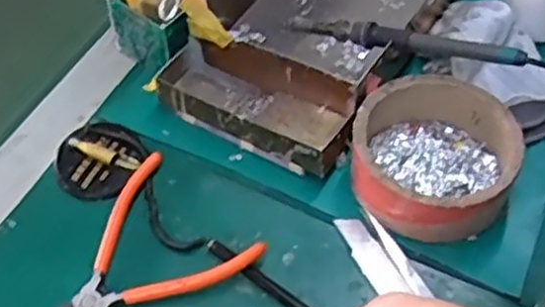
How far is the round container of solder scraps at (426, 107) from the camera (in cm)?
56.1
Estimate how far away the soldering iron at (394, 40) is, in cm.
59.1
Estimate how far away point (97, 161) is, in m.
0.578
